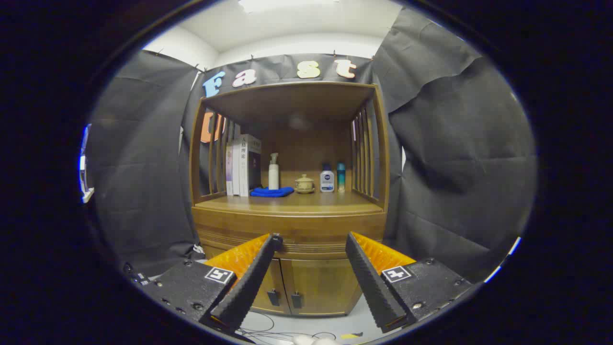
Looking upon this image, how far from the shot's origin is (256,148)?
0.652 metres

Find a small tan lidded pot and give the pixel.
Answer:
(305, 184)

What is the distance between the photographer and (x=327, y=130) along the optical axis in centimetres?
69.1

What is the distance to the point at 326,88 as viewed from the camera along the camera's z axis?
36.7cm

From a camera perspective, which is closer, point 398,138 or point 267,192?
point 267,192

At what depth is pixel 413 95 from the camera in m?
0.634

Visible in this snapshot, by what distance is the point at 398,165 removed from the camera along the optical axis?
94.7cm

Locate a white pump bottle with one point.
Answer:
(273, 171)

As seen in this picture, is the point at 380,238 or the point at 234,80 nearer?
the point at 380,238

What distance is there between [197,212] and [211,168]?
19.2 centimetres

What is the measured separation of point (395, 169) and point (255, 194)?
893 mm

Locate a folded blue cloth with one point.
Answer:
(272,192)

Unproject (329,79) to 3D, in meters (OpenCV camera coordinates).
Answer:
(0.151, -0.901, 1.025)

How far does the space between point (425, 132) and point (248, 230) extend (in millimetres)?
939

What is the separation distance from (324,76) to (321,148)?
34.09 inches

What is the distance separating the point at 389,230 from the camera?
95.4cm

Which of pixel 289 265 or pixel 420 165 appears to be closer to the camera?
pixel 289 265

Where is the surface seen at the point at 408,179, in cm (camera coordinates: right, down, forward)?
(63.6, 3.4, 85.6)

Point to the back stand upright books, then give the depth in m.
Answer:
(243, 165), 0.552 m

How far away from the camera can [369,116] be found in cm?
43.8

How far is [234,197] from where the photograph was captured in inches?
20.68

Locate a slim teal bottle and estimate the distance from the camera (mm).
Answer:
(340,177), 680 mm
